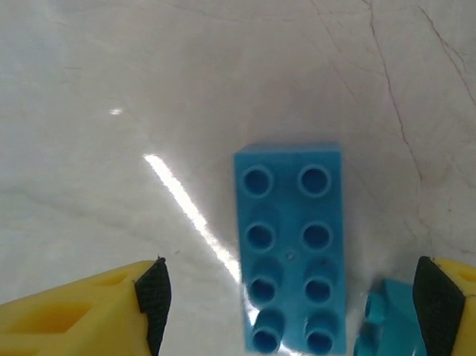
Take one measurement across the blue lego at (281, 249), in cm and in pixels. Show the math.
Real span: about 3.1 cm
Edge pixels: (240, 251), (343, 248)
Apparent span = sqrt((343 - 240)^2 + (251 - 248)^2) = 103 px
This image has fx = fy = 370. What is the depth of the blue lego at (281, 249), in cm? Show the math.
Distance from the camera = focal length * real span / apparent span = 370 * 3.1 / 103 = 11.1 cm
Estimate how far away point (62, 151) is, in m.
0.14
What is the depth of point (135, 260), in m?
0.14
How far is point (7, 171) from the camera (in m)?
0.14
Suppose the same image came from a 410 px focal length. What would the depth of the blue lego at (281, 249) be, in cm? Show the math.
Distance from the camera = focal length * real span / apparent span = 410 * 3.1 / 103 = 12.3 cm
